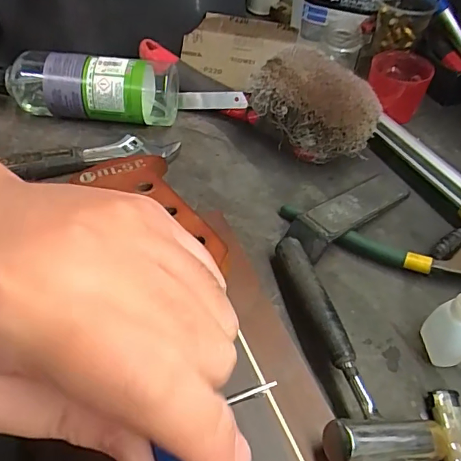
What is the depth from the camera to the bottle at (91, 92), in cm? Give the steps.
Edge pixels: (4, 80), (177, 96)
Real size parallel to the image plane ≈ 18.2 cm
Size in pixels = √((177 - 4)² + (96 - 80)²) = 174 px
Focal length ≈ 460 px
Depth = focal length · real size / size in pixels = 460 · 18.2 / 174 = 48.1 cm
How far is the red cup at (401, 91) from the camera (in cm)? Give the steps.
Edge pixels: (417, 54), (387, 115)
Real size parallel to the image plane ≈ 7.6 cm
Size in pixels = √((417 - 387)² + (115 - 54)²) = 68 px
Depth = focal length · real size / size in pixels = 460 · 7.6 / 68 = 51.4 cm
